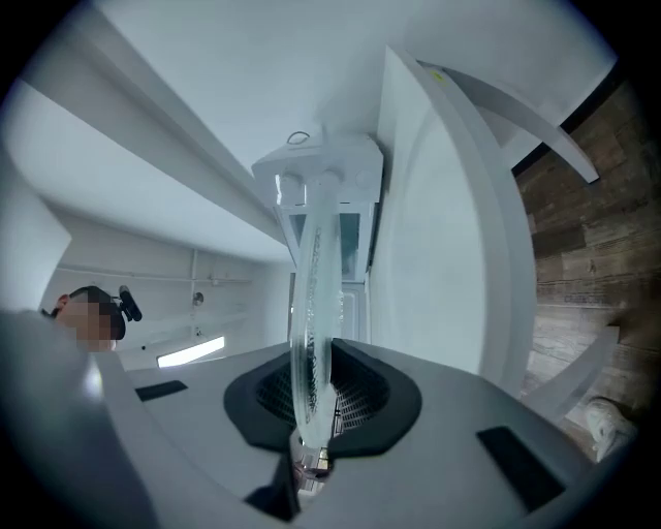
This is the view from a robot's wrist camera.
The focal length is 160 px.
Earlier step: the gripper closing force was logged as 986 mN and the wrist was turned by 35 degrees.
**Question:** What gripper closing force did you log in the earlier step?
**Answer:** 986 mN

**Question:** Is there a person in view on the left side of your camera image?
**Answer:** Yes, there is.

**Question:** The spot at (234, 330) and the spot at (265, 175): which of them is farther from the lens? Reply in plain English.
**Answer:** My answer is the spot at (234, 330).

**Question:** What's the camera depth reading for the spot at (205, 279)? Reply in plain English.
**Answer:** 2.17 meters, roughly.

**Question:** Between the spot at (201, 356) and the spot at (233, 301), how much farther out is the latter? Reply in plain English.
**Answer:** Looks like 1.39 meters.

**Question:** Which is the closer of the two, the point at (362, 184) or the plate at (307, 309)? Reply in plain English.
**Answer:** Closer: the plate

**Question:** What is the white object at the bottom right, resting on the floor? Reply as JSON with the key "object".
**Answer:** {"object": "shoe"}

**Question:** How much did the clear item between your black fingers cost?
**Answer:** Can't tell from the photo.

